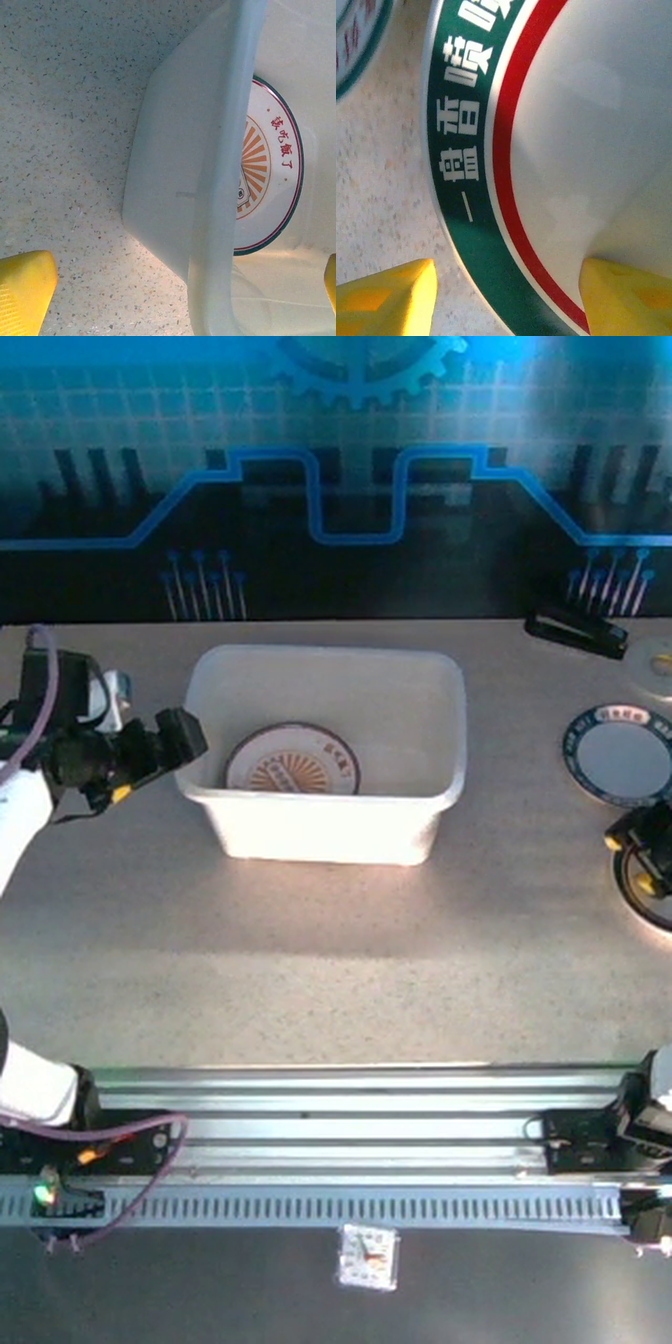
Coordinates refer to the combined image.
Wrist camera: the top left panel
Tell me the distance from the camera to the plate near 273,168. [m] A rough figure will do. Around 0.31 meters
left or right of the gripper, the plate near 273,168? Right
